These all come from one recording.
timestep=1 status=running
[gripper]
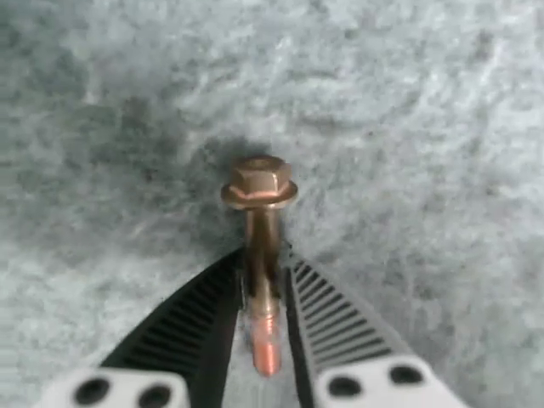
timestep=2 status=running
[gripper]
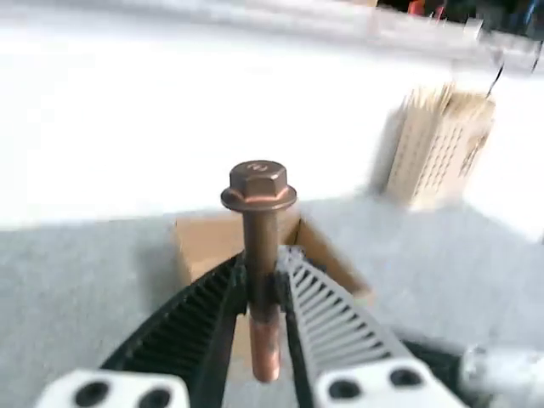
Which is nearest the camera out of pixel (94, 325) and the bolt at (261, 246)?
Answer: It's the bolt at (261, 246).
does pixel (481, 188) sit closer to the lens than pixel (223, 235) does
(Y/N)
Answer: N
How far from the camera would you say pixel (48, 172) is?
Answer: Somewhere near 16.4 in.
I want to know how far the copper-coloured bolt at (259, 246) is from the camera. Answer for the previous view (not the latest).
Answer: Somewhere near 4.2 in.
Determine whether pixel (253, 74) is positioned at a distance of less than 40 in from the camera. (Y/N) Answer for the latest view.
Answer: Y
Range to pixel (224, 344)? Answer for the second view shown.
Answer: I'd estimate 3.9 in.
